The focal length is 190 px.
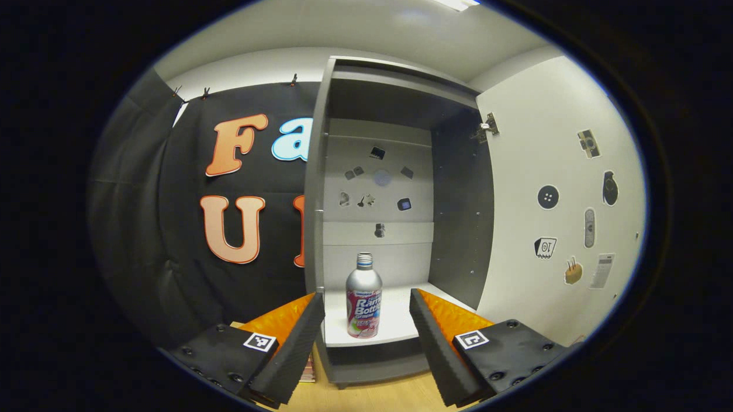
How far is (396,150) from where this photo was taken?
1.950ft

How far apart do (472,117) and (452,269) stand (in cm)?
48.4

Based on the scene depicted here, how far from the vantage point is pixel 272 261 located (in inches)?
25.57

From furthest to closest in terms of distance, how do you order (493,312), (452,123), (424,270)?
(424,270)
(452,123)
(493,312)

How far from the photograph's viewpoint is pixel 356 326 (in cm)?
27.7

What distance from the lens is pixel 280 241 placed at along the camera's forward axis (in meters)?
0.661

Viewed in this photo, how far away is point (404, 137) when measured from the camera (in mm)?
603

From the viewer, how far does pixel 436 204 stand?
58.3 centimetres

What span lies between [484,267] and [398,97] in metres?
0.509

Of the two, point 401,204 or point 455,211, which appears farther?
point 401,204

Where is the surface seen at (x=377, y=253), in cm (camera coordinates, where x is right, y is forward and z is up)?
(3.5, 54.6, -16.2)

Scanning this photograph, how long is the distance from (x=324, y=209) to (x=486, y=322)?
50.2cm

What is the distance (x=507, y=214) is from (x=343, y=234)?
1.385 ft

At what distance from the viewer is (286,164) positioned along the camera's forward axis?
2.267ft

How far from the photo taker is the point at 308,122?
73.2cm

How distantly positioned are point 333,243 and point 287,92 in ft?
2.802

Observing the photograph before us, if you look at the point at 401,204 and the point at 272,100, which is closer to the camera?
the point at 401,204

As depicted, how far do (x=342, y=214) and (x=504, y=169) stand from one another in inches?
17.39

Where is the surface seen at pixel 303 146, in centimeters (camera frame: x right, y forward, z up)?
(-26.1, 71.4, 28.1)

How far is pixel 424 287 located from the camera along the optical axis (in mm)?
530

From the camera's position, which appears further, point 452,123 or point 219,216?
point 219,216

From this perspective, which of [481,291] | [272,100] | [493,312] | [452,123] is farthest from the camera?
[272,100]

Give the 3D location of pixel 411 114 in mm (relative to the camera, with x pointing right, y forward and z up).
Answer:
(139, 499, 318)
